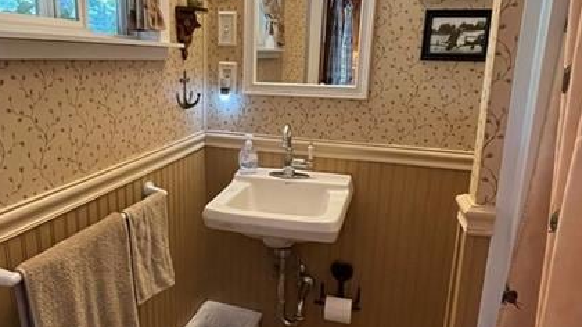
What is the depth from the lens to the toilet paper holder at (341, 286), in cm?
189.8
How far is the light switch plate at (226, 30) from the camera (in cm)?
184.5
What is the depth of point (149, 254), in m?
1.43
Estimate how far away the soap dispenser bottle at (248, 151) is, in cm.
185.5
